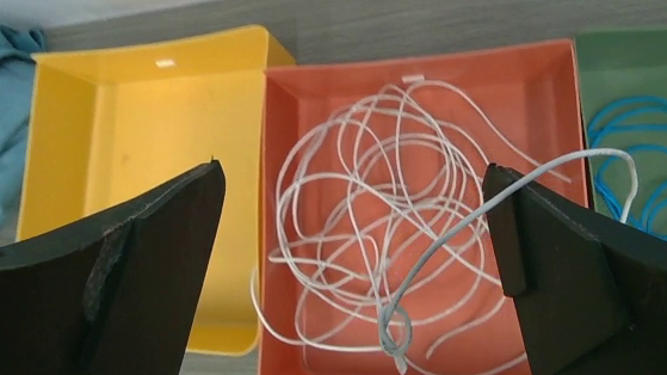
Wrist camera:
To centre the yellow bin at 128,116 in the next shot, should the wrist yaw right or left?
left

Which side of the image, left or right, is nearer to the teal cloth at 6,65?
left

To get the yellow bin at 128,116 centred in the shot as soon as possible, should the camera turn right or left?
left

